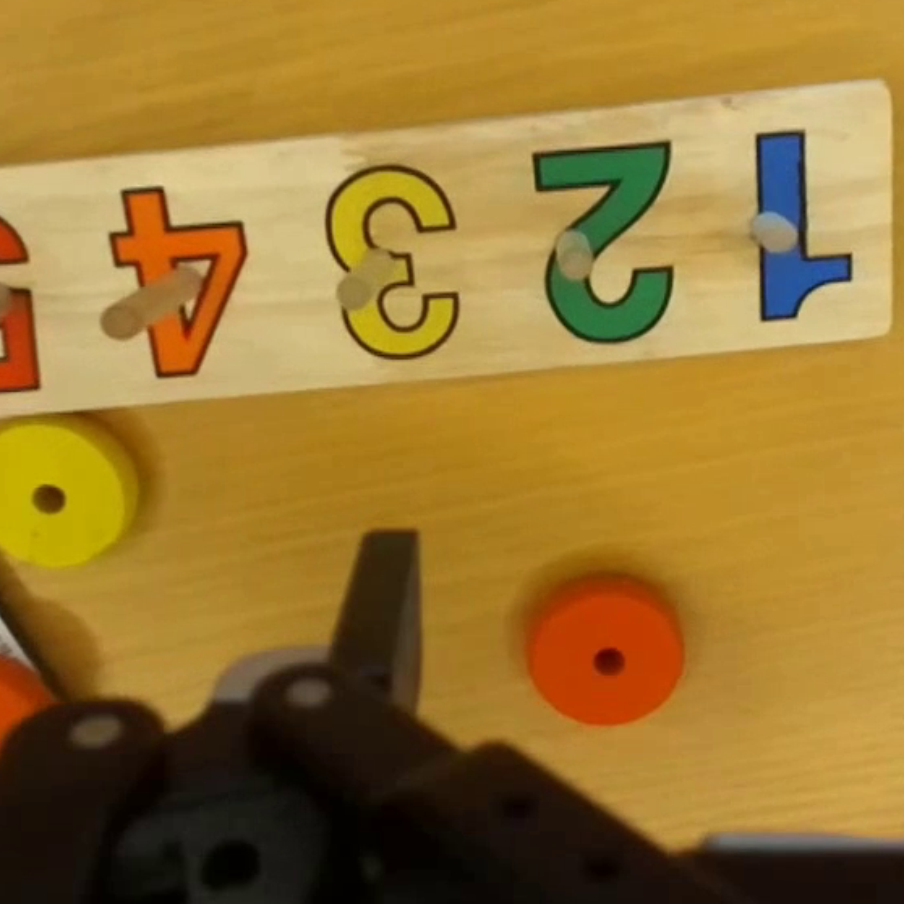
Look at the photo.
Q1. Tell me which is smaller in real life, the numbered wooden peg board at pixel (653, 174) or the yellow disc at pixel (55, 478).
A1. the yellow disc

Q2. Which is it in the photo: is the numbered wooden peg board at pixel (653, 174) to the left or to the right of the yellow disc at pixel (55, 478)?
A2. right

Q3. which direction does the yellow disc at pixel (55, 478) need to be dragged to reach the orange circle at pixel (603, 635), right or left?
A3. right

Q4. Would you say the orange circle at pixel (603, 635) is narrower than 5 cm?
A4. yes

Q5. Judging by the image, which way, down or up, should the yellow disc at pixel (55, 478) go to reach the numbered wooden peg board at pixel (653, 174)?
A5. up

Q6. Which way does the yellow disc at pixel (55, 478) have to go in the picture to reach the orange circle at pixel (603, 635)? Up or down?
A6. down

